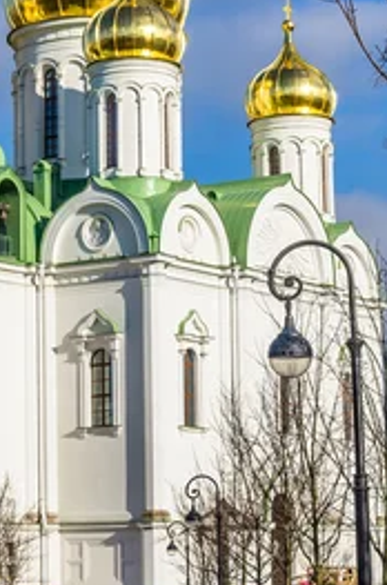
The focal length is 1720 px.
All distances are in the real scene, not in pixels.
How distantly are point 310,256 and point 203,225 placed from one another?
304 inches

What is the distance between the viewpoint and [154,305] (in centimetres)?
5231

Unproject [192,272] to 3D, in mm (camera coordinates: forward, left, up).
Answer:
(54640, 37, 635)

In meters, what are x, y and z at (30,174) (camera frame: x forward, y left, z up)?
(59.44, 5.66, 4.08)

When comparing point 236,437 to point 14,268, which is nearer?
point 236,437

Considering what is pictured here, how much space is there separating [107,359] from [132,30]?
10.6 metres

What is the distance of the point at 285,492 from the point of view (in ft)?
95.8

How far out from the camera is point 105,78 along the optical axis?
55453mm

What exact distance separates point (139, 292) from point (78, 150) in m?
8.15

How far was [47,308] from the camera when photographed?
54.2 meters

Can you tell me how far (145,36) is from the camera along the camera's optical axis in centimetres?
5509

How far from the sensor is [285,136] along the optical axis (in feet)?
212

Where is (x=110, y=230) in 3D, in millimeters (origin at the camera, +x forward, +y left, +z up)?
(53646, 2600, 1942)

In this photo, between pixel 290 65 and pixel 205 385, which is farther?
pixel 290 65

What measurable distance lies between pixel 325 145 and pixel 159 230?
14040mm

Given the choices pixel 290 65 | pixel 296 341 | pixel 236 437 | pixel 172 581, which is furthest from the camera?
pixel 290 65

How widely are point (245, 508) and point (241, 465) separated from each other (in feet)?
2.99

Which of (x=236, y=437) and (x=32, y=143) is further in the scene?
(x=32, y=143)

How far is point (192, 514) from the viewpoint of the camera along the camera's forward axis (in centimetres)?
3575

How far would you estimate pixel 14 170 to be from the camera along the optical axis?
192 feet

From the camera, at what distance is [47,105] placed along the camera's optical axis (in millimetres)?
59987

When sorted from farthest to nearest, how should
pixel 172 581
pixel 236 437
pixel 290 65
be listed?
pixel 290 65
pixel 172 581
pixel 236 437

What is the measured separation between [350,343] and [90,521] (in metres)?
38.2
